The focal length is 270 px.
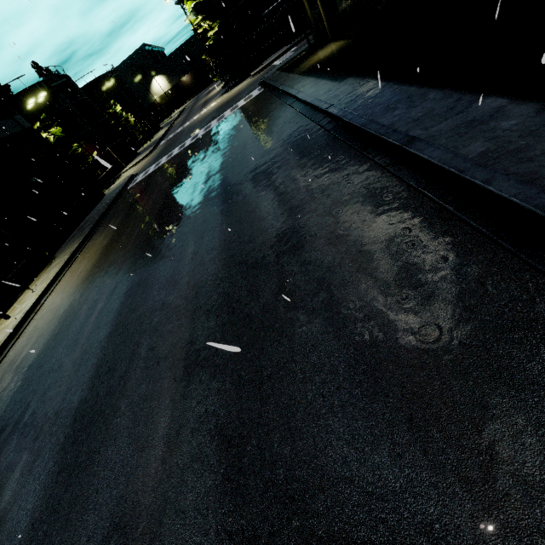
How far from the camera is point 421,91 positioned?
6.53m

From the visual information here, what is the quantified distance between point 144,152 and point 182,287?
42.6 metres

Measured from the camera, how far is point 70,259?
1599 cm

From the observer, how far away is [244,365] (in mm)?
4164

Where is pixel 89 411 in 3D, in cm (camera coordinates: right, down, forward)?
(-365, 278, 545)

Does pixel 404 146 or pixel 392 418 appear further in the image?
pixel 404 146

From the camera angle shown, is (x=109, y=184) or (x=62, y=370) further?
(x=109, y=184)

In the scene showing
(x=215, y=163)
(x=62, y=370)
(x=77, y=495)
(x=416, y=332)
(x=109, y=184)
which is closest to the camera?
(x=416, y=332)

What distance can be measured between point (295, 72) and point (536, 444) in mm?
20491

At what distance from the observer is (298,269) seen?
500cm

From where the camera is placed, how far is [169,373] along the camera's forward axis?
4.96 meters

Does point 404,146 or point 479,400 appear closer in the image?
point 479,400

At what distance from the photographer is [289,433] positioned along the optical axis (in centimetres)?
316

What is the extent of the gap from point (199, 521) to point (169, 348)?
9.77ft

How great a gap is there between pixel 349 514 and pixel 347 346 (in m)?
1.64

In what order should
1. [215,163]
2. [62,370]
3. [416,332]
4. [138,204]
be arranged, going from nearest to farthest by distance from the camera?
[416,332], [62,370], [215,163], [138,204]

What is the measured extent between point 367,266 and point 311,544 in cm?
326

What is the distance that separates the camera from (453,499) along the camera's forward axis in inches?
85.5

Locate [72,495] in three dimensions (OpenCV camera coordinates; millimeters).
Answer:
(-3112, 3470, 4246)

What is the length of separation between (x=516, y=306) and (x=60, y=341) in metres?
11.1

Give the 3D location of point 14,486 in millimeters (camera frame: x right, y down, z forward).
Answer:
(-4837, 4022, 5117)

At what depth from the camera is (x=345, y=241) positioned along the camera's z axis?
484cm

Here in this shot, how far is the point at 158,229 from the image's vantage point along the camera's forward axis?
11.2 meters
